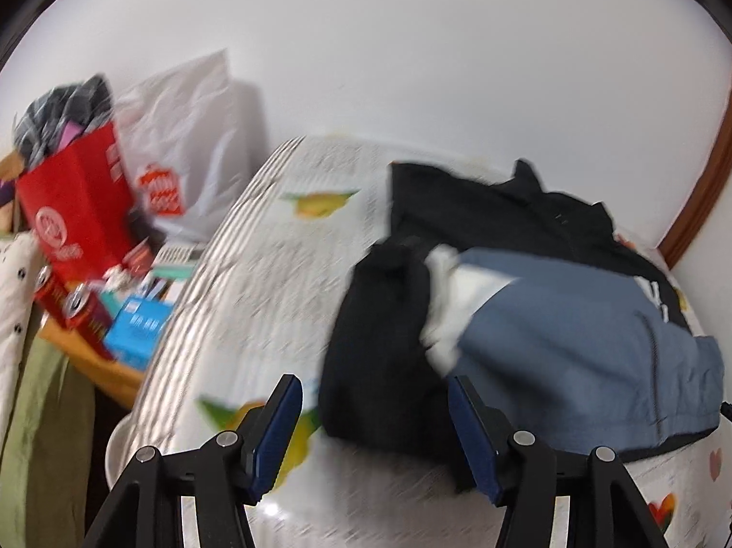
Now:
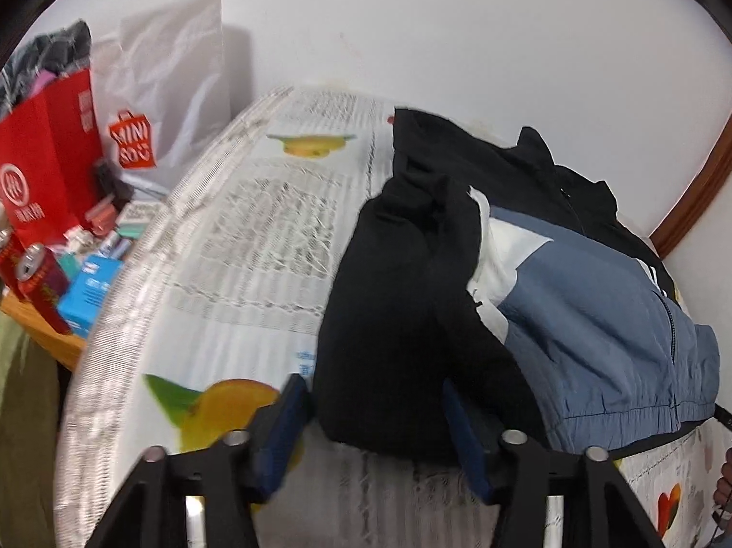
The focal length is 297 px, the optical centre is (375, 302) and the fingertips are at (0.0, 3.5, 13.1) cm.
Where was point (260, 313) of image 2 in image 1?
[281, 351]
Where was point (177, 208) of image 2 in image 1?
[210, 267]
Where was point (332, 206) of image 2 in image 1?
[337, 261]
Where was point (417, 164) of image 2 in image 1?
[410, 216]
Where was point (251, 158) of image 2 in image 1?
[268, 219]
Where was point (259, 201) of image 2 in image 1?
[277, 259]
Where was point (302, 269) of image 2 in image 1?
[313, 315]
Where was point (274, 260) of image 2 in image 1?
[291, 309]
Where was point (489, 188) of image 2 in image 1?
[478, 230]
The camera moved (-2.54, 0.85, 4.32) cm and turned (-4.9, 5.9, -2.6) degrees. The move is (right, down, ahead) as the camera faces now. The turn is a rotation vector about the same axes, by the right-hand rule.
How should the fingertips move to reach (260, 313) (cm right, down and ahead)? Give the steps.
Match in image 1: (281, 351)
Lens distortion: small
Corrected for the turn = (281, 351) rotated by (4.9, -5.9, 2.6) degrees = (246, 321)
Parallax in x = 246 - 260 = -14 px
Pixels from centre = 246 - 375 = -129 px
Depth = (focal length * move right - pixels from centre * move ahead) / parallax = (297 * (-2.54) - (-129) * 4.32) / (-14) = (-754.38 - (-557.28)) / (-14) = -197.1 / (-14) = 14.1 cm
Right of the camera ≈ -5.8 cm
Down from the camera ≈ 0.5 cm
From the fingertips = (right, down, depth) - fingertips = (-5.8, 0.5, 14.1) - (0.0, 3.5, 13.1) = (-5.8, -3.0, 1.0) cm
Is that point where the fingertips would close? no
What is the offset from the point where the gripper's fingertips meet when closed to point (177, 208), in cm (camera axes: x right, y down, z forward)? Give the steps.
Match in image 1: (210, 267)
Lens distortion: too large to triangulate
Estimated depth ≈ 16.2 cm
Right of the camera ≈ -13.5 cm
Down from the camera ≈ -6.4 cm
From the fingertips = (right, down, depth) - fingertips = (-13.5, -6.4, 16.2) - (0.0, 3.5, 13.1) = (-13.5, -9.9, 3.1) cm
Is that point where the fingertips would close? no
